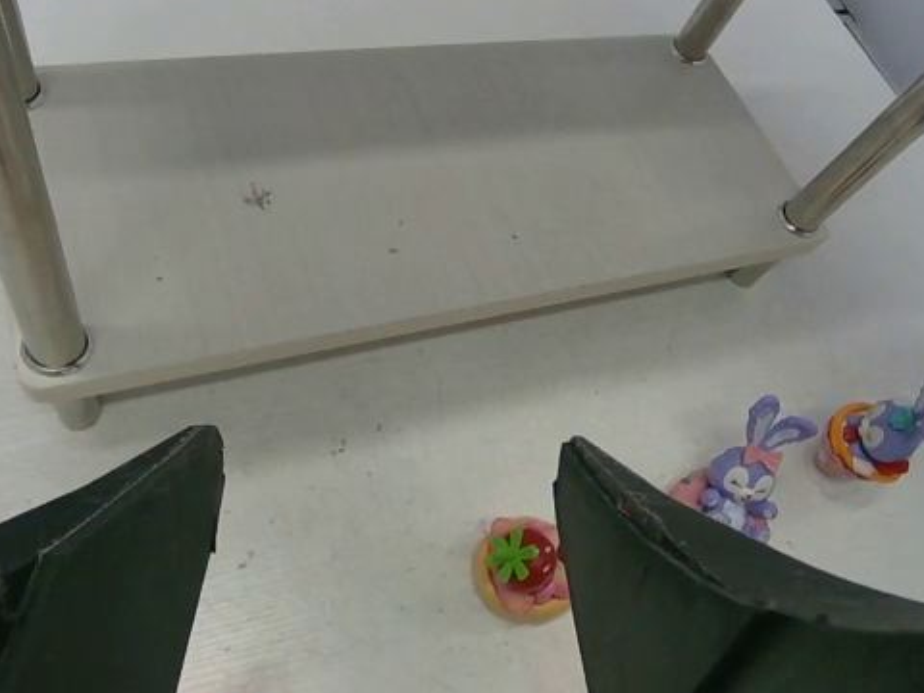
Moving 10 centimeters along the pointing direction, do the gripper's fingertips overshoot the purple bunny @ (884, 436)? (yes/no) No
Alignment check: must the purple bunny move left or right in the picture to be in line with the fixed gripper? Left
